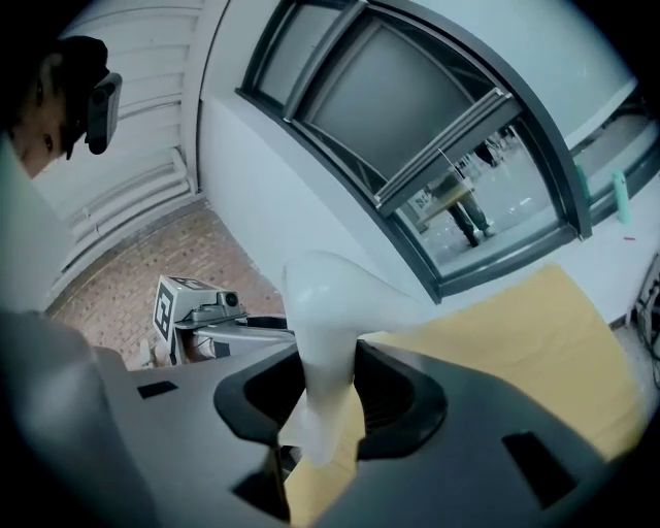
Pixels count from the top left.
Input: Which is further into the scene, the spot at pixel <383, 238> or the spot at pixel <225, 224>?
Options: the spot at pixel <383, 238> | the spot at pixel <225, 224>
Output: the spot at pixel <225, 224>
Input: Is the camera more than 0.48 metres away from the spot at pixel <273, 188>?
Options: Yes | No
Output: Yes
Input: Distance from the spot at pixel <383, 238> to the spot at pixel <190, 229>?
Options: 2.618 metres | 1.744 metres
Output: 1.744 metres
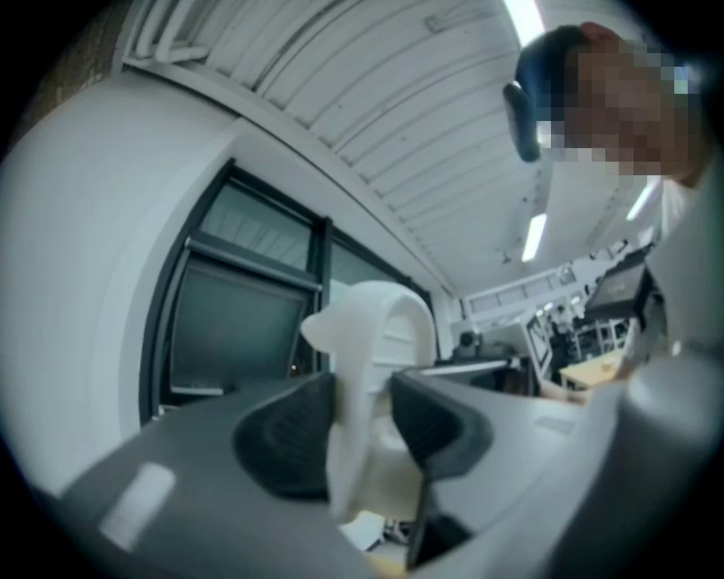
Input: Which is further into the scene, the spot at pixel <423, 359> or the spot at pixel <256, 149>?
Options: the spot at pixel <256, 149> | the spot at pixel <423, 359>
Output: the spot at pixel <256, 149>
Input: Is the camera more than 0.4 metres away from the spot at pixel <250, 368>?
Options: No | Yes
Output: Yes
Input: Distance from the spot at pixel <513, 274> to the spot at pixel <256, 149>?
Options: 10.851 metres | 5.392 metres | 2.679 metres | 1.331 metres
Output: 5.392 metres
